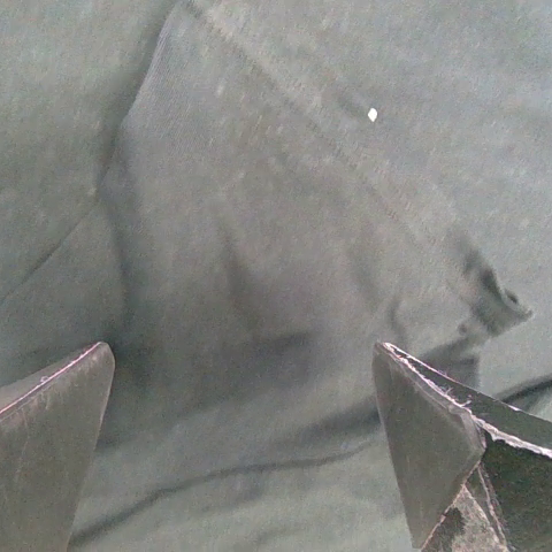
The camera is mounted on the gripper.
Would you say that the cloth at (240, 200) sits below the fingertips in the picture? No.
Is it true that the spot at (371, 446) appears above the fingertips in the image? No.
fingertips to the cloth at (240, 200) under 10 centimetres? Yes.
